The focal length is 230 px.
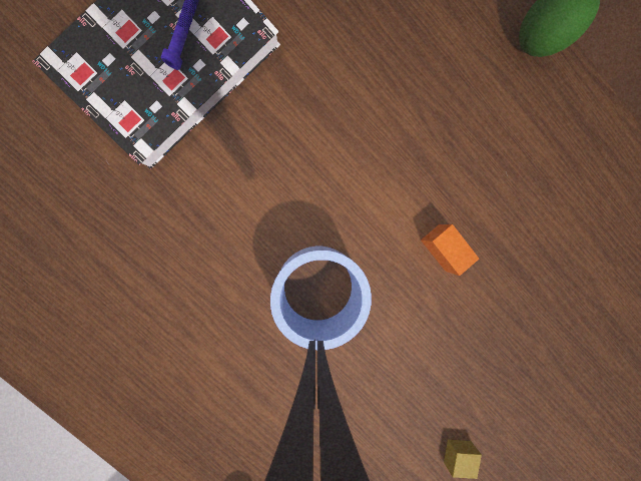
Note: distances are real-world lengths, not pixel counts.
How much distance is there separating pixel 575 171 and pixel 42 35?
58.9cm

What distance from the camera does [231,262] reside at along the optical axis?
0.251m

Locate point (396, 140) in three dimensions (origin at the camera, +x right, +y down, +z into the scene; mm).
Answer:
(84, -111, 256)

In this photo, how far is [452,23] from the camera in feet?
0.831

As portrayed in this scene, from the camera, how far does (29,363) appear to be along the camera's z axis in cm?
24.2

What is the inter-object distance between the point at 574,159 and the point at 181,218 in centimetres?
45.5

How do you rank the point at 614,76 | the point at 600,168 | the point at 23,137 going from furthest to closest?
the point at 614,76 → the point at 600,168 → the point at 23,137

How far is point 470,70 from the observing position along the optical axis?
258 millimetres

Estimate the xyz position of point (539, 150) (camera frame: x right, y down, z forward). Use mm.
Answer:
(256, -105, 269)

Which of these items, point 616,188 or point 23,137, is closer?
point 23,137

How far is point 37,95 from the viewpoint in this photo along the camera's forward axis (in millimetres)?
228

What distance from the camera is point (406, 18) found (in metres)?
0.250

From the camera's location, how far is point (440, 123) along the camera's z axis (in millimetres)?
259

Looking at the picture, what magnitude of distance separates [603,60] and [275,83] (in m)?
0.471

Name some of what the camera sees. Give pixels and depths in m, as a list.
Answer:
- book (136, 77): 0.218 m
- block (450, 249): 0.242 m
- bolt (179, 35): 0.208 m
- ball (555, 25): 0.218 m

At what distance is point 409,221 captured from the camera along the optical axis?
263mm

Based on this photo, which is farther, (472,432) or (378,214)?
(472,432)

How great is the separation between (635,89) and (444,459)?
0.569 meters
